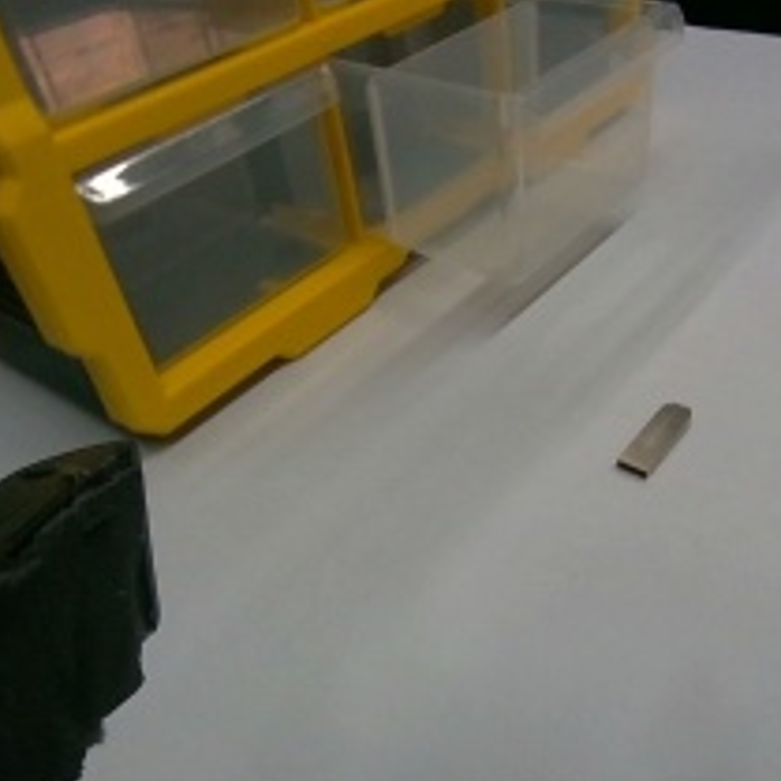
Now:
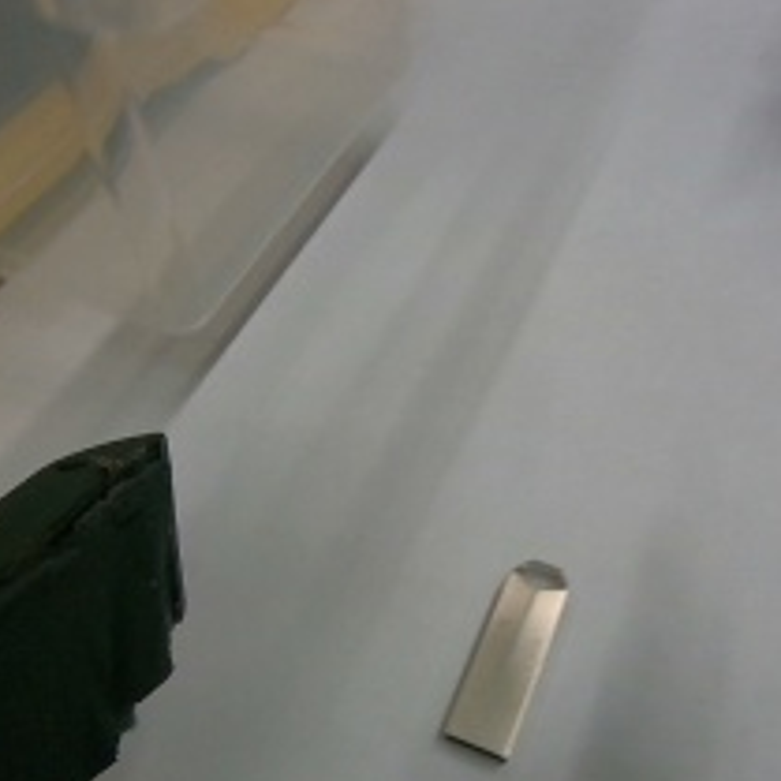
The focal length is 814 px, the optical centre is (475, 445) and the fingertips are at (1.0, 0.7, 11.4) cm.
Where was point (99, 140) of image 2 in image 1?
[504, 184]
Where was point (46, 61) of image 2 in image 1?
[491, 144]
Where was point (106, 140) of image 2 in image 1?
[507, 182]
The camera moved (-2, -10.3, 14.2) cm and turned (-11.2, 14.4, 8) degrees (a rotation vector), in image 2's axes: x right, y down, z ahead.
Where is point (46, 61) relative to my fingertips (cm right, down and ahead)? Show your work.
Match in image 1: (491, 144)
Lens distortion: small
With the camera's turn undone = (491, 144) rotated by (11.2, -14.4, -8) degrees = (213, -53)
Disparity in x = 213 - 46 = 167 px
Pixels from centre = 213 - 475 = -262 px
Depth = (focal length * move right - pixels from centre * move ahead) / disparity = (814 * (-2) - (-262) * 14.2) / 167 = (-1628 - (-3720.4)) / 167 = 2092.4 / 167 = 12.5 cm
Right of the camera: about -6.7 cm
Down from the camera: about -6.0 cm
From the fingertips = (right, down, depth) - fingertips = (-6.7, -6.0, 12.5) - (1.0, 0.7, 11.4) = (-7.7, -6.7, 1.1) cm
Between the fingers? no
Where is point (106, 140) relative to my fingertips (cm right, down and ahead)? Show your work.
Match in image 1: (507, 182)
Lens distortion: small
With the camera's turn undone = (507, 182) rotated by (11.2, -14.4, -8) degrees = (239, -6)
Disparity in y = -6 - 140 = -146 px
Pixels from centre = -6 - 445 = -451 px
Depth = (focal length * move down - pixels from centre * move ahead) / disparity = (814 * (-10.3) - (-451) * 14.2) / (-146) = (-8384.2 - (-6404.2)) / (-146) = -1980 / (-146) = 13.6 cm
Right of the camera = (x - centre x) * depth / focal length = (106 - 475) * 13.6 / 814 = -6.2 cm
Down from the camera = (y - centre y) * depth / focal length = (140 - 445) * 13.6 / 814 = -5.1 cm
From the fingertips = (right, down, depth) - fingertips = (-6.2, -5.1, 13.6) - (1.0, 0.7, 11.4) = (-7.2, -5.8, 2.2) cm
Between the fingers? no
